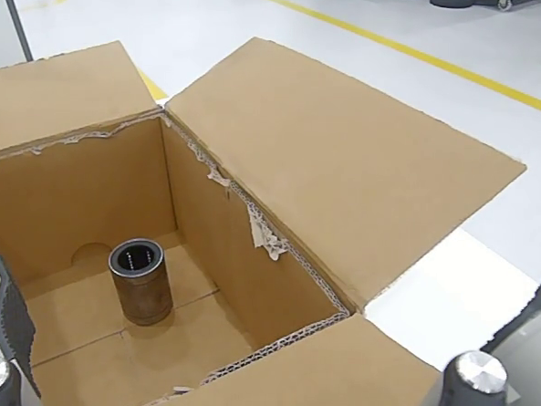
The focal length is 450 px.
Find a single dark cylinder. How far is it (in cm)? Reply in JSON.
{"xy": [140, 284], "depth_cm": 40.2}
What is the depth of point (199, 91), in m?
0.442
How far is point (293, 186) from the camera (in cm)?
30.9
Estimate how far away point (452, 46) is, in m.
2.549
